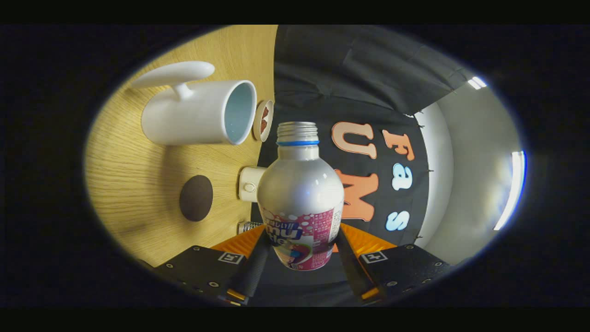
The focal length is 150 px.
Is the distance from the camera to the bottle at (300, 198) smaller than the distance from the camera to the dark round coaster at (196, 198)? yes
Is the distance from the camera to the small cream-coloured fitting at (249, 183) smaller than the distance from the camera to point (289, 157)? no
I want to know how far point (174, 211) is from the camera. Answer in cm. 15.5 centimeters
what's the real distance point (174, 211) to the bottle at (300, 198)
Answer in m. 0.197 meters
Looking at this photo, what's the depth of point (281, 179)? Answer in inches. 3.8 inches
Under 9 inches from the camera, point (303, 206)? yes
